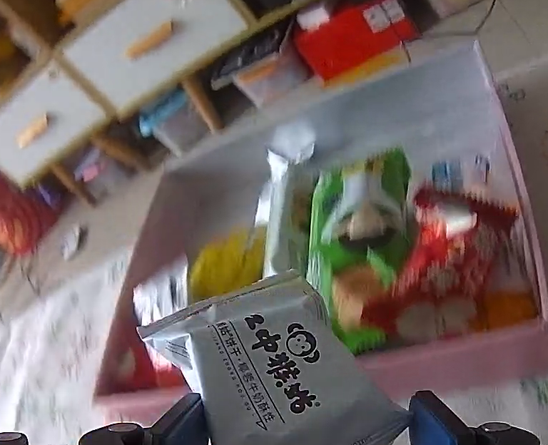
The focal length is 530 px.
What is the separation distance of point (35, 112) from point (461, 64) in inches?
43.24

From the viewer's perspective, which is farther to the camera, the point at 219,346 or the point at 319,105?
the point at 319,105

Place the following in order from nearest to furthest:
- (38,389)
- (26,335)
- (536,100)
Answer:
(536,100) → (38,389) → (26,335)

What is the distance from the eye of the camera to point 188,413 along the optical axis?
121 millimetres

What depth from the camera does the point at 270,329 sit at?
14.0cm

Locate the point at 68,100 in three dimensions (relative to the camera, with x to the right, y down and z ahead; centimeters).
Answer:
(-46.8, -28.5, 113.5)

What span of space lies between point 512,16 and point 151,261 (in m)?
0.851

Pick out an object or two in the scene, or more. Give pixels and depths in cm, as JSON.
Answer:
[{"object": "silver-grey snack packet", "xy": [277, 389], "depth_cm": 12.8}]

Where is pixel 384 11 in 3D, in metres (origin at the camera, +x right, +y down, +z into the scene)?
(0.209, -0.417, 0.969)

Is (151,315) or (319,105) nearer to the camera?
(151,315)

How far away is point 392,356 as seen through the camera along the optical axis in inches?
7.87

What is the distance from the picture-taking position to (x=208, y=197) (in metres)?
0.418

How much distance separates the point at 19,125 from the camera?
1.182 metres

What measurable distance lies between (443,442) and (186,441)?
5.6cm

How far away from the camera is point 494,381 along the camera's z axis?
205 millimetres

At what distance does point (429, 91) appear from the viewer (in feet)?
1.060

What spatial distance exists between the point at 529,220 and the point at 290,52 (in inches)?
37.45

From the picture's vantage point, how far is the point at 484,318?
202mm
